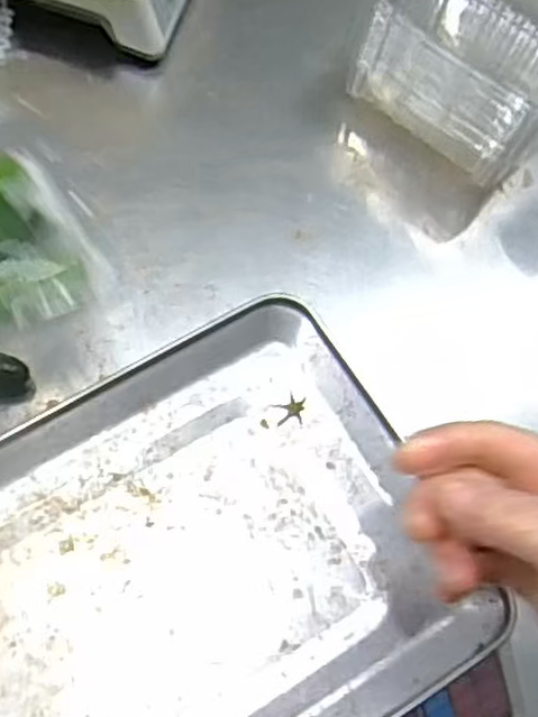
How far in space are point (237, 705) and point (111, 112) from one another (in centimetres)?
51.0

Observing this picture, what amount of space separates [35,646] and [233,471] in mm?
148

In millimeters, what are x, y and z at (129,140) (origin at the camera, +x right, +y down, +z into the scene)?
(-123, -188, 696)

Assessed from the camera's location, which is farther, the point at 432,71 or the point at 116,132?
the point at 116,132

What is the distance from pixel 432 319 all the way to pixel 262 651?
32.3 cm

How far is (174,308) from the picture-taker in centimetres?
61.3

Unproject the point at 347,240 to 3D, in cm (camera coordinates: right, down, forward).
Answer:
(6.1, -9.3, 65.5)

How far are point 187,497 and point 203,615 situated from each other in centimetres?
6.7

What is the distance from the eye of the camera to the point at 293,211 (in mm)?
658

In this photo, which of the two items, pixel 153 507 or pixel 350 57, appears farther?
pixel 350 57

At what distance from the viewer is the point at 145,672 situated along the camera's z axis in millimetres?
413

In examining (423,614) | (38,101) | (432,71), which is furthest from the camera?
(38,101)

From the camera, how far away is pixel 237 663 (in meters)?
0.419

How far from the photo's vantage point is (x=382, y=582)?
0.446 metres

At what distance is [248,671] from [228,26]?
1.828ft

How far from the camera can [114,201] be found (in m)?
0.666

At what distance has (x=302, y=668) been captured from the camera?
42.1 cm

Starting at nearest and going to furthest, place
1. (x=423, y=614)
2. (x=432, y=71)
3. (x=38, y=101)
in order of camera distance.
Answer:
1. (x=423, y=614)
2. (x=432, y=71)
3. (x=38, y=101)

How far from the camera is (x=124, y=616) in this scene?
42.2cm

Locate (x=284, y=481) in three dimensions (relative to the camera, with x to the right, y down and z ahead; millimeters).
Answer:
(8, 73, 463)

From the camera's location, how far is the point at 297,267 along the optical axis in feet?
2.096

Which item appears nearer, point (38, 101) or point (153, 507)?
point (153, 507)

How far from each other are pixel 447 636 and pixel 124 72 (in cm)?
53.5
